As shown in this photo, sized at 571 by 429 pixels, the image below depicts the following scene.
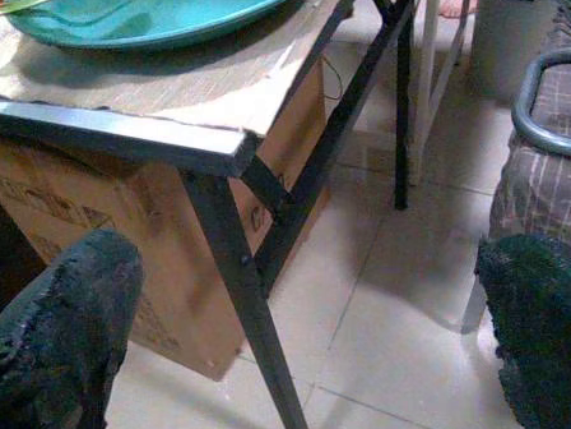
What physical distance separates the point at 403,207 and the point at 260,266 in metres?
0.65

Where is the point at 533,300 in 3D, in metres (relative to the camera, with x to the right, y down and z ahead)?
(0.039, 0.014, 0.082)

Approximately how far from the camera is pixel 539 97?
2.264ft

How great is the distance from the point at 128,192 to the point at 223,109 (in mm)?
343

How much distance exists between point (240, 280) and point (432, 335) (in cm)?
56.0

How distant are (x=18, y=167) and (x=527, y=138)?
0.67 metres

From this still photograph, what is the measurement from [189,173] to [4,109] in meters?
0.13

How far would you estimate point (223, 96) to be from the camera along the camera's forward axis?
29.1cm

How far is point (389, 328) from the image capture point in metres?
0.94

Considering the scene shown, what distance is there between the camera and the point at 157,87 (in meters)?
0.31

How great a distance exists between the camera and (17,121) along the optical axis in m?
0.32

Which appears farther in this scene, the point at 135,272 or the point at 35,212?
the point at 35,212

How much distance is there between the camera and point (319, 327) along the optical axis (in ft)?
3.13

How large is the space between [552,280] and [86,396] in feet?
0.23

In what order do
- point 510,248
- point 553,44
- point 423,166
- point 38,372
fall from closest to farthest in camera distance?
point 38,372, point 510,248, point 553,44, point 423,166

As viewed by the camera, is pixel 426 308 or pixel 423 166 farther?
pixel 423 166

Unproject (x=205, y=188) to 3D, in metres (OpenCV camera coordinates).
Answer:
(-0.059, -0.019, 0.376)

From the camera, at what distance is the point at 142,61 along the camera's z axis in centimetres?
32.9

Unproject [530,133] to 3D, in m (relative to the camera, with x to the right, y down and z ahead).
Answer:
(0.300, -0.099, 0.633)

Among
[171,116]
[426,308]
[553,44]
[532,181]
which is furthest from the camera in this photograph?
[426,308]

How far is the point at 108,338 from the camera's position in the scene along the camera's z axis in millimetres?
81

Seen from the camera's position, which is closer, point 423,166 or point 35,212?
point 35,212

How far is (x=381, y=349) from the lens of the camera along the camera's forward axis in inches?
35.95
